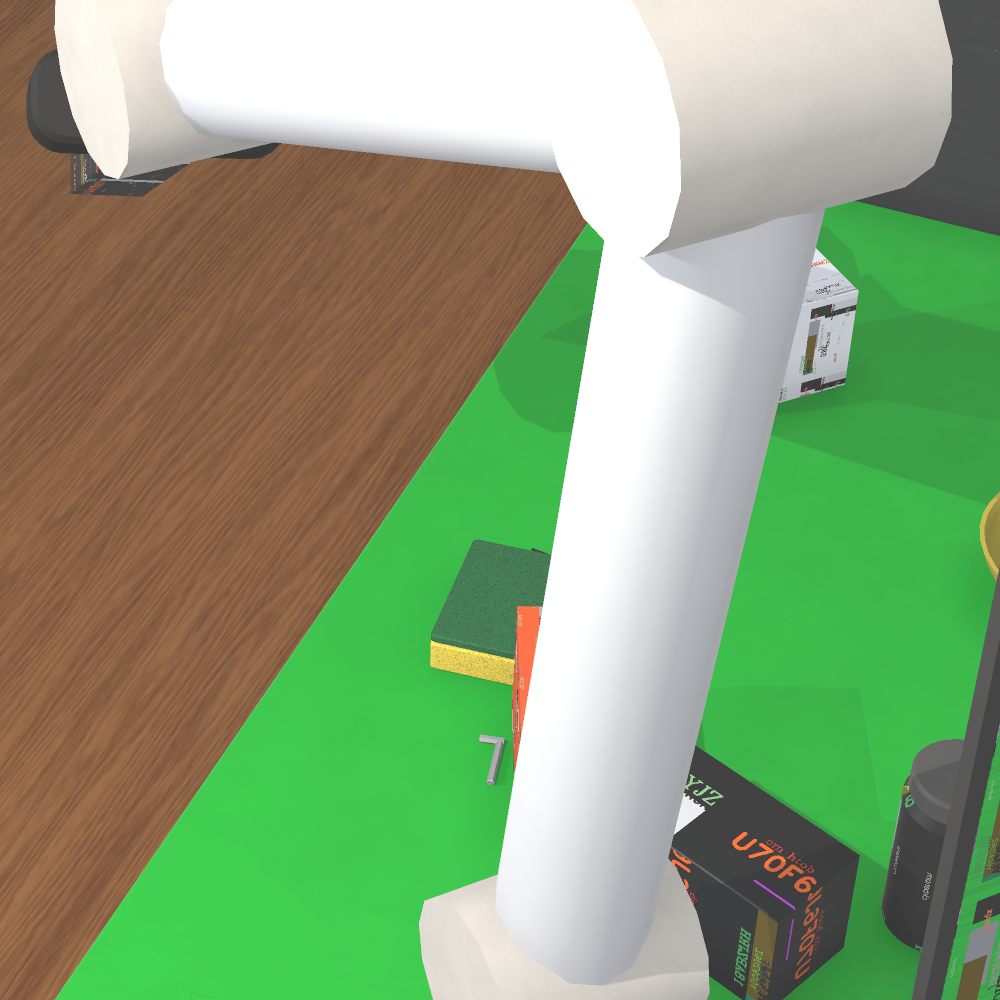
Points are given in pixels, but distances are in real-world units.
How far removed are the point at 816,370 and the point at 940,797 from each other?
51.1 cm

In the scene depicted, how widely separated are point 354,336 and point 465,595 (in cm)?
171.0

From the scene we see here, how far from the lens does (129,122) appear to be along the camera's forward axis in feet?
4.23

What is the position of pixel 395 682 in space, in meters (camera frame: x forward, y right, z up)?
(1.661, -0.063, -0.110)

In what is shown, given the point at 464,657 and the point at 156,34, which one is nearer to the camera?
the point at 156,34

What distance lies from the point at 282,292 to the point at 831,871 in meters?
2.08

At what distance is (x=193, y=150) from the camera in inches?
52.16

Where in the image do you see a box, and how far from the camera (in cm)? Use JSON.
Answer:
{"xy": [759, 882], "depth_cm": 144.4}

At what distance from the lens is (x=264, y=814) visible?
1572 mm

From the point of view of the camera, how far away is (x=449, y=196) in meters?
3.62

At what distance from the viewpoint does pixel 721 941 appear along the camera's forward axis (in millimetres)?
1468

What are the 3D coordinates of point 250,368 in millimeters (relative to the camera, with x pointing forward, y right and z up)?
(3307, -300, 158)

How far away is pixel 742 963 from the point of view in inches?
57.60

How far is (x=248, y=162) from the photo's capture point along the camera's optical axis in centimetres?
365.9

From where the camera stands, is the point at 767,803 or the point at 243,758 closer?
the point at 767,803

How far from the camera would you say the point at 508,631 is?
1659 millimetres

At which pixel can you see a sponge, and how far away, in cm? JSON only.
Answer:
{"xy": [487, 610], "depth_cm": 167.3}

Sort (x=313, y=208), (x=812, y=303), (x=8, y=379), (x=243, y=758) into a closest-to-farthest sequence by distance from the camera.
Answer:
(x=243, y=758), (x=812, y=303), (x=8, y=379), (x=313, y=208)

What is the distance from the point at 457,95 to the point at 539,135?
52mm
